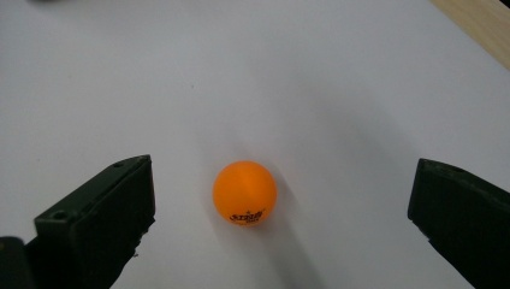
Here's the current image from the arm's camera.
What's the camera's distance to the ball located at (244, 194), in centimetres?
About 14.8 cm
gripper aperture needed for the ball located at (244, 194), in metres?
About 0.039 m
